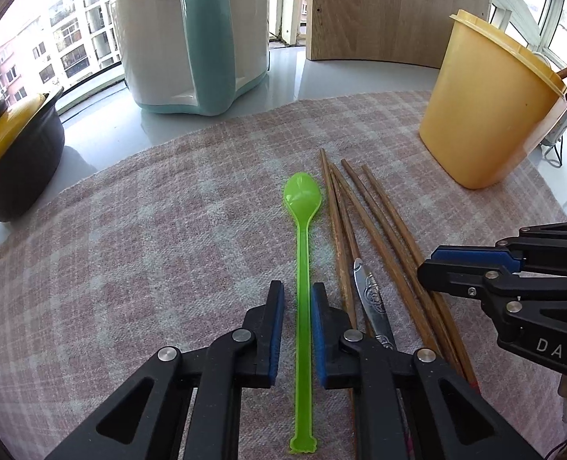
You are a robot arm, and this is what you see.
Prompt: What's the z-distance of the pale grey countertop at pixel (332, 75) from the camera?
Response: 10.4 inches

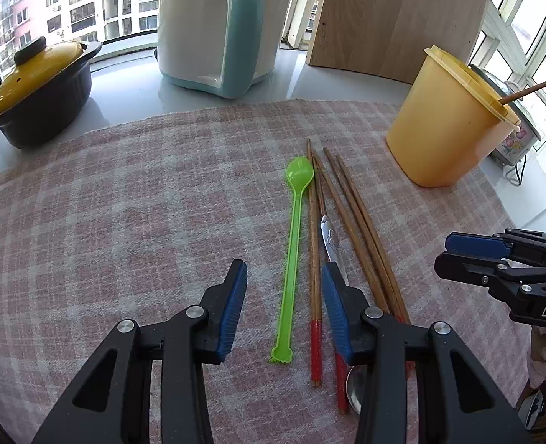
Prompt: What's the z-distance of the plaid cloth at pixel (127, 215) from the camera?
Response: 6.2 inches

